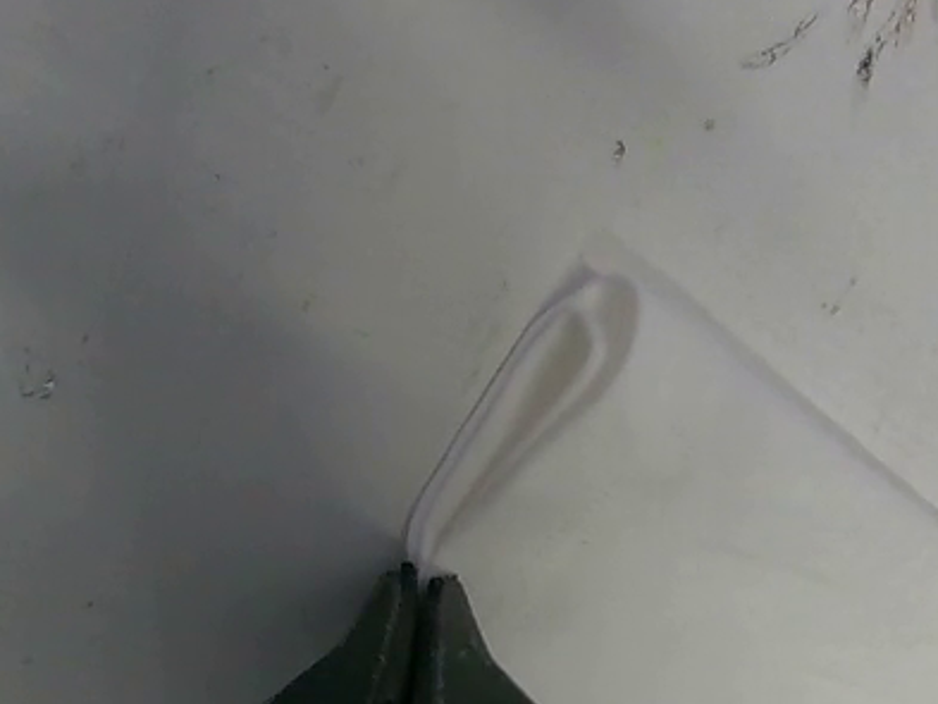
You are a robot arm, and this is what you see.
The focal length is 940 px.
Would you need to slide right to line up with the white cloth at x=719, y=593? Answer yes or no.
Yes
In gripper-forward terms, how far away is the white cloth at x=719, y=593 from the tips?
0.7 in from the fingertips.
